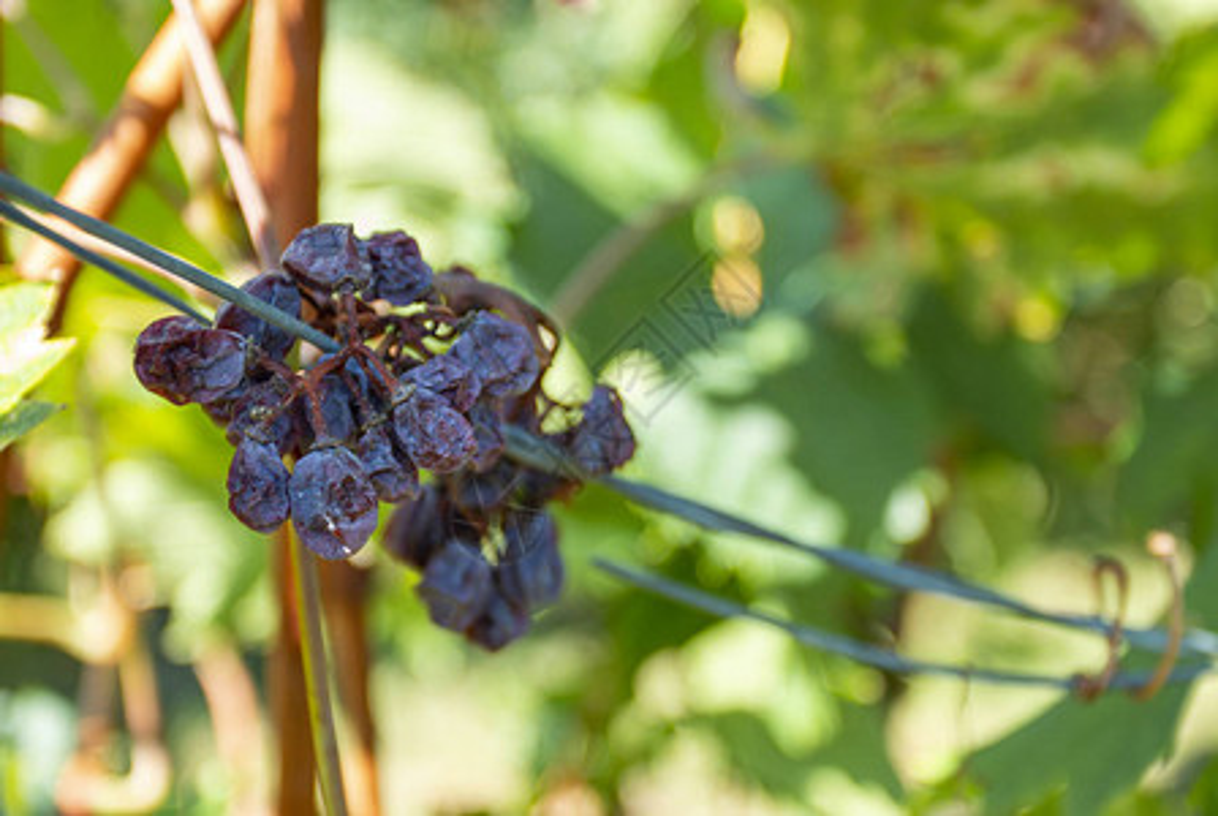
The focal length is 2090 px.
Prompt: Give your best guess for how wide the bunch of dried grapes is. Measure in cm. Reply in plain English.
Response: 5.3 cm, roughly.

Prompt: Give your best guess for how wide the dark purple grape at (333, 501) is. Measure in cm. Reply in plain English.
Response: 1.0 cm, roughly.

Prompt: What's the depth to the bunch of dried grapes, in cm? Reply in plain English.
Response: 25.0 cm or so.

Prompt: Distance of the dark purple grape at (333, 501) relative to the bunch of dried grapes at (392, 420), in cm? Reply in plain English.
Response: Estimated: 1.2 cm.

